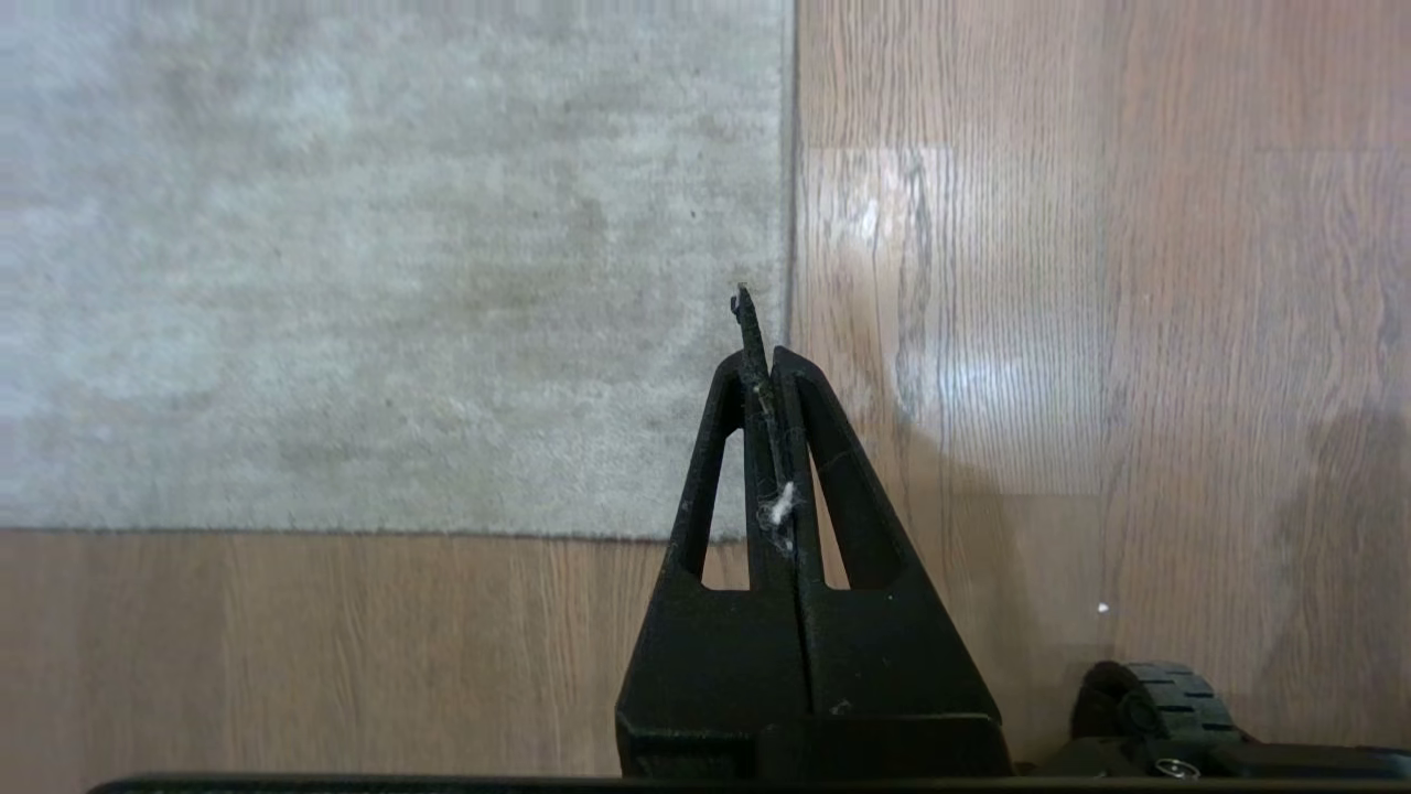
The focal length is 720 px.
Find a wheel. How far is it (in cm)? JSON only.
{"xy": [1143, 698], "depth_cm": 51.7}
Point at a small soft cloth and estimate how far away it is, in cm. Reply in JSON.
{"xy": [394, 224], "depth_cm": 61.7}
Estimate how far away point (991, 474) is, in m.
0.616
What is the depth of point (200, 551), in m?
0.636
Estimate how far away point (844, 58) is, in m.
0.616
